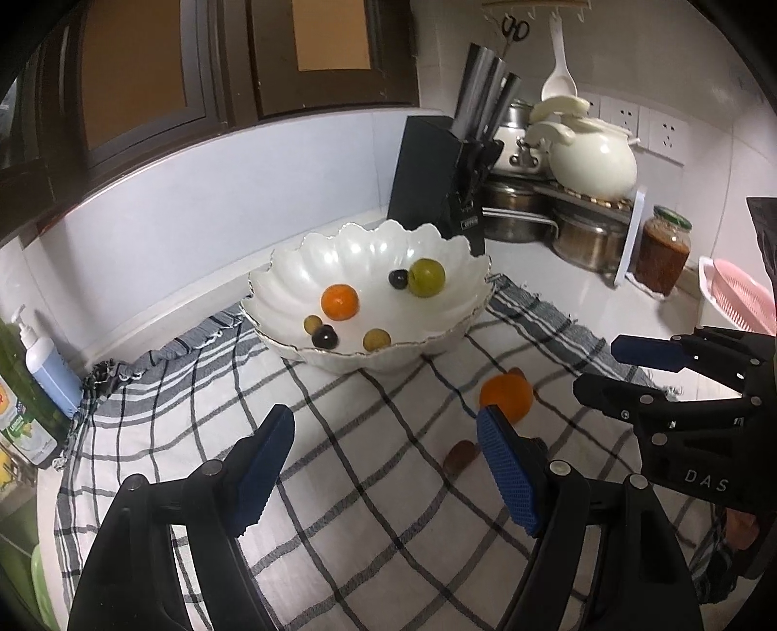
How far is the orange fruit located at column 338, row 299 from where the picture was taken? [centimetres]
33.8 centimeters
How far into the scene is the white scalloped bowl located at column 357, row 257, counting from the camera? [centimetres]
43.5 centimeters
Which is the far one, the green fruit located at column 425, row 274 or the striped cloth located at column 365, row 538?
The green fruit
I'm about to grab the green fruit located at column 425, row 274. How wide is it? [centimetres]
4.6 centimeters
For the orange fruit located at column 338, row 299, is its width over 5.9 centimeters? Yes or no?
No
